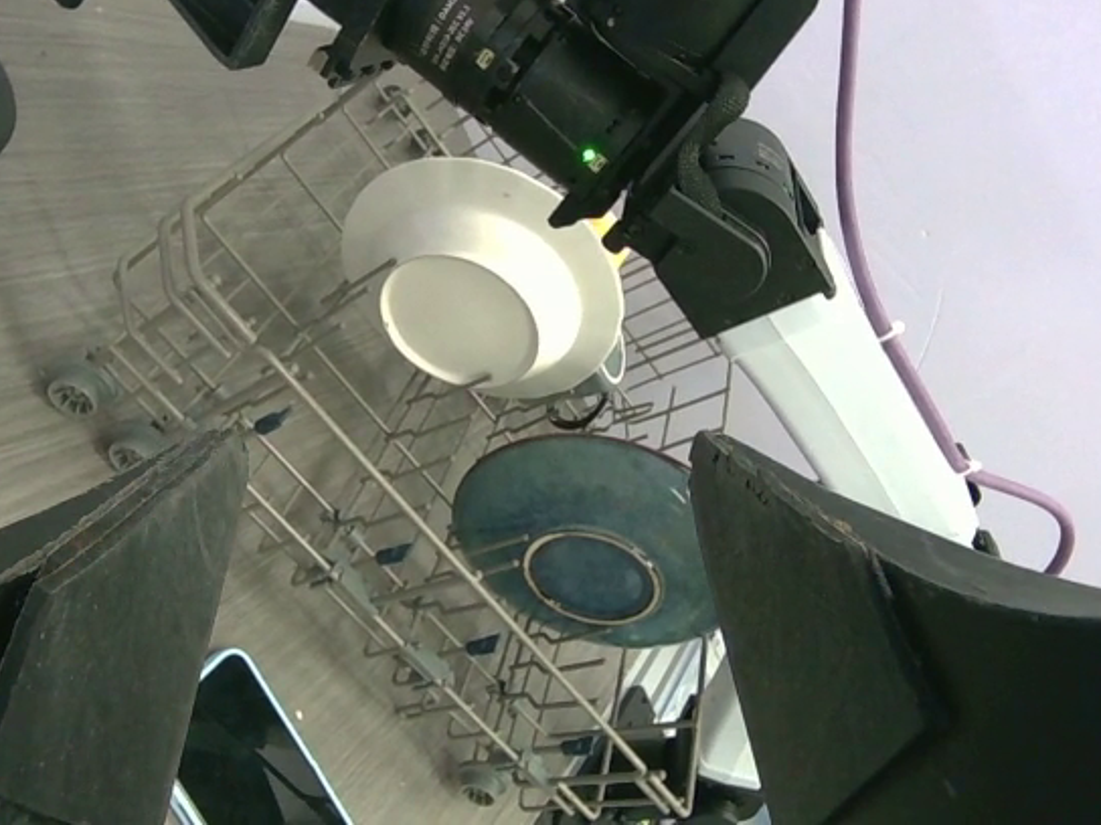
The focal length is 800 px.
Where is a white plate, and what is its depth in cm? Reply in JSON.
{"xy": [468, 209], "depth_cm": 50.0}
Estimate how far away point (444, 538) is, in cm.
63.4
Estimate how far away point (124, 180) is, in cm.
52.2
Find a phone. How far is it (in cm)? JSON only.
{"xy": [247, 773], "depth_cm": 43.4}
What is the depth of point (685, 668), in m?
0.87
